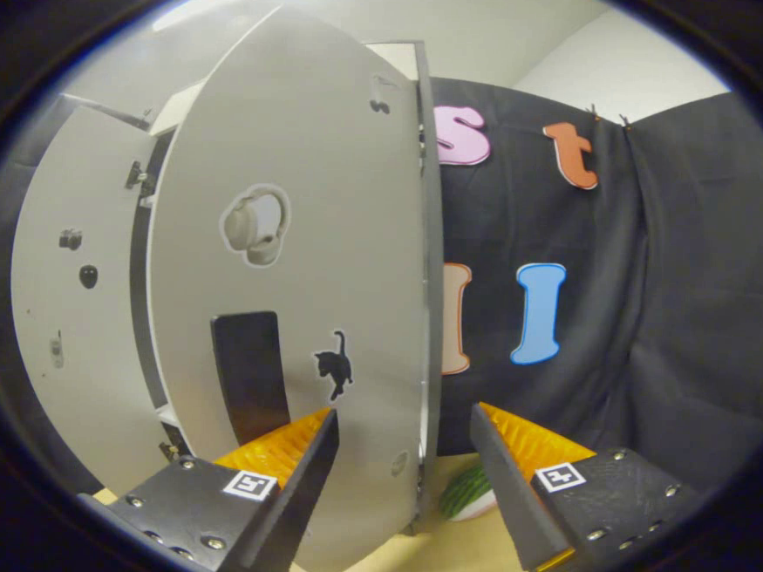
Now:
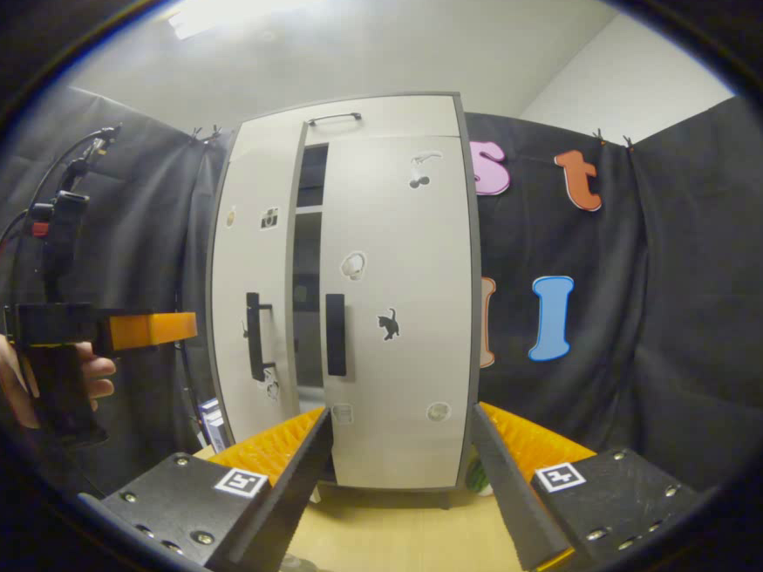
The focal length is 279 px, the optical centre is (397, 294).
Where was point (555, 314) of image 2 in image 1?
[544, 308]
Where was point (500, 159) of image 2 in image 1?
[478, 125]
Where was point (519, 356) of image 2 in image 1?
[499, 358]
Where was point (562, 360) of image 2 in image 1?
[549, 363]
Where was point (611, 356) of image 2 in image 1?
[605, 357]
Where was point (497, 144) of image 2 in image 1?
[476, 110]
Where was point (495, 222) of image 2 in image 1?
[471, 197]
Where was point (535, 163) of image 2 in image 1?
[521, 132]
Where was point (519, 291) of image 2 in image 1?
[499, 281]
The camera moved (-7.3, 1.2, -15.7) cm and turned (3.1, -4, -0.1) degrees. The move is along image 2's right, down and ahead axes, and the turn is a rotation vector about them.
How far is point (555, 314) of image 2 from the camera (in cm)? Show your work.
In image 1: (544, 308)
Lens distortion: too large to triangulate
Depth ≈ 85.3 cm
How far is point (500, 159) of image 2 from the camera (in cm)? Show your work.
In image 1: (478, 125)
Lens distortion: too large to triangulate
Depth ≈ 84.0 cm
